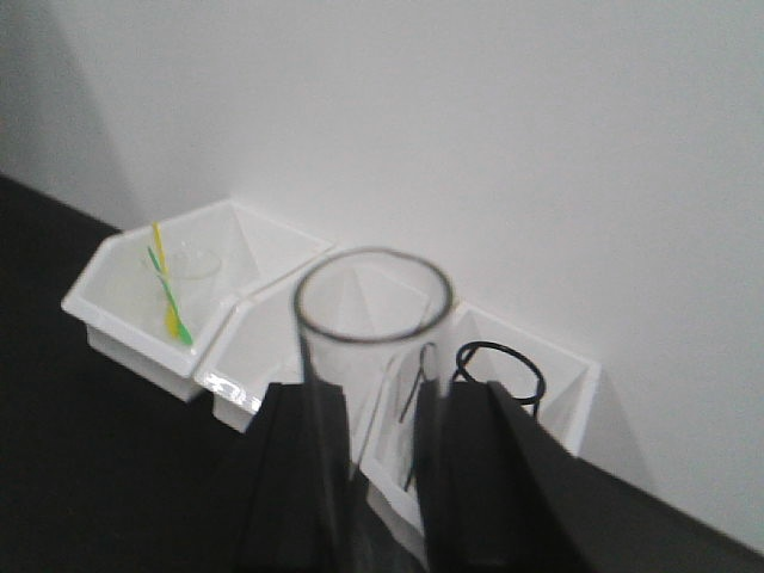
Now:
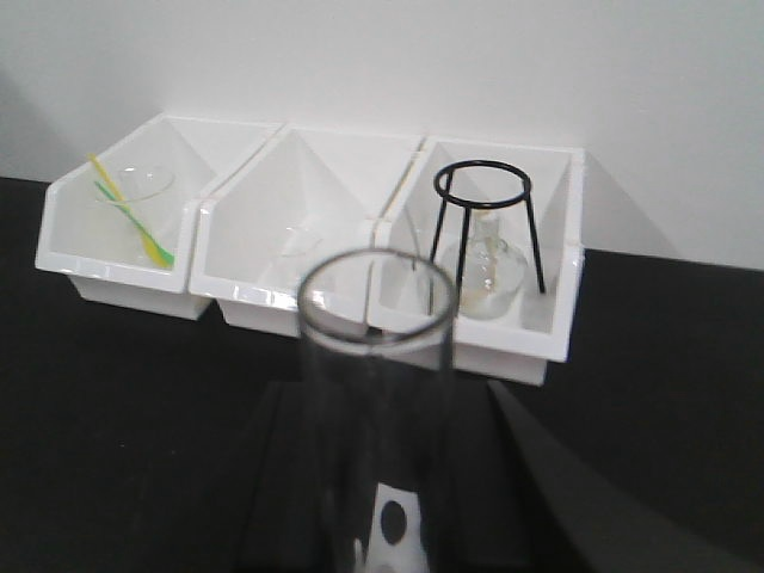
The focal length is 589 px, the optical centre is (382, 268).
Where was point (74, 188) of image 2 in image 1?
[127, 247]
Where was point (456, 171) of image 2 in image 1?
[479, 349]
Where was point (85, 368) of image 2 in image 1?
[68, 421]
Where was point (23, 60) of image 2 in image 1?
[125, 113]
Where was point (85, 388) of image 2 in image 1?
[61, 443]
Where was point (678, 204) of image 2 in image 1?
[677, 448]
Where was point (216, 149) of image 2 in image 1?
[265, 247]
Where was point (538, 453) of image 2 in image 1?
on the gripper
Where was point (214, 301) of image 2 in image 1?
[210, 393]
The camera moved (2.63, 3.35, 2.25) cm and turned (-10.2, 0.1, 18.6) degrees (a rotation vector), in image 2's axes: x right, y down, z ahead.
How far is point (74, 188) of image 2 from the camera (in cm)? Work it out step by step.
Same point in image 1: (127, 247)
Lens distortion: small
With the camera's turn undone = (127, 247) rotated by (10.2, -0.1, -18.6) degrees = (113, 227)
Parallax in x = 113 − 74 = 39 px
Pixels from centre = 113 − 382 = -269 px
Depth = (focal length × move right − pixels from centre × move ahead) / parallax = (589 × 2.63 − (-269) × 2.25) / 39 = (1549.07 − (-605.25)) / 39 = 2154.32 / 39 = 55.2 cm
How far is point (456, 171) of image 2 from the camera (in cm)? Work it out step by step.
Same point in image 1: (479, 349)
Lens distortion: small
With the camera's turn undone = (479, 349) rotated by (10.2, -0.1, -18.6) degrees = (481, 211)
Parallax in y = 211 − 171 = 40 px
Pixels from centre = 211 − 268 = -57 px
Depth = (focal length × move down − pixels from centre × move ahead) / parallax = (589 × 3.35 − (-57) × 2.25) / 40 = (1973.15 − (-128.25)) / 40 = 2101.4 / 40 = 52.5 cm
